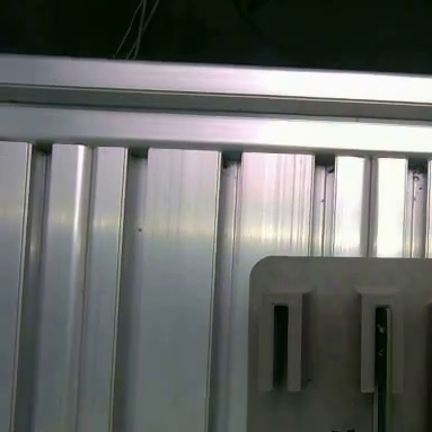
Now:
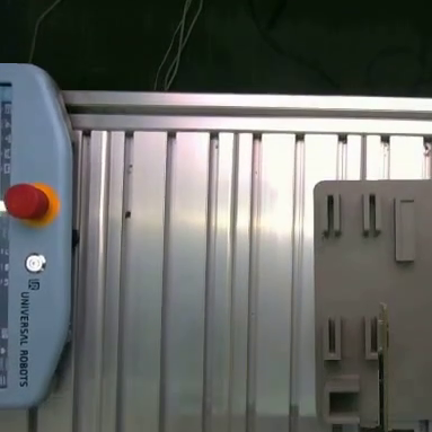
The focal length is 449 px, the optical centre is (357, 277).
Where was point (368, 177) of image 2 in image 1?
[374, 248]
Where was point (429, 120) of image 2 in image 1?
out of view
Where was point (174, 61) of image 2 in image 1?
[133, 46]
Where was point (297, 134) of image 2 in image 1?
[224, 151]
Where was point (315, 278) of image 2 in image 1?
out of view
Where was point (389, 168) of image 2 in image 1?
[421, 229]
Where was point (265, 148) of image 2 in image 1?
[154, 177]
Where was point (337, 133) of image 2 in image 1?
[311, 151]
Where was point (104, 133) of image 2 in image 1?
out of view
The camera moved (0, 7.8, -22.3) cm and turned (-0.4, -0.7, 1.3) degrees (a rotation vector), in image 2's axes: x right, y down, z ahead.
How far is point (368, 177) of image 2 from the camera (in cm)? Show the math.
Match in image 1: (374, 248)
Lens distortion: small
Without the rotation = (374, 248) rotated by (0.4, 0.7, -1.3) degrees = (379, 244)
Parallax in y = 244 - 177 = 67 px
Pixels from centre = 244 - 277 = -33 px
Depth = (focal length * move down - pixels from centre * move ahead) / parallax = (449 * 7.8 - (-33) * (-22.3)) / 67 = (3502.2 - 735.9) / 67 = 2766.3 / 67 = 41.3 cm
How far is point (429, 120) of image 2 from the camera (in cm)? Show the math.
Match in image 1: out of view, so can't triangulate
Depth: about 42.3 cm
